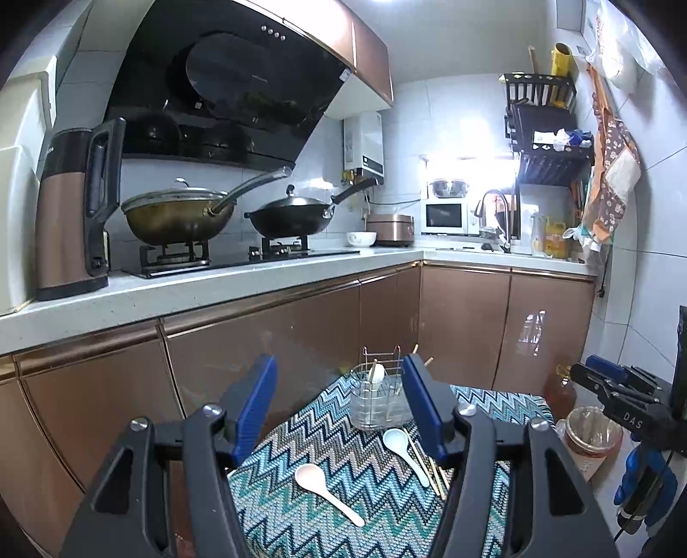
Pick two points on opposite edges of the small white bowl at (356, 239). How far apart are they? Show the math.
True size ≈ 16.8 cm
Edges: (347, 239), (375, 239)
Size in pixels = 375 − 347 = 28 px
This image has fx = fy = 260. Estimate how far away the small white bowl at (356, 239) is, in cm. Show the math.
Distance = focal length × true size / size in pixels = 260 × 16.8 / 28 = 156.0 cm
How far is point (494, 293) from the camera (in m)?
1.074
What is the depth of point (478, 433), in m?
0.066
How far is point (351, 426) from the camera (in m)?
0.520
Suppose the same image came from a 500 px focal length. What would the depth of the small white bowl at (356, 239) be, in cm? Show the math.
Distance = focal length × true size / size in pixels = 500 × 16.8 / 28 = 300.0 cm
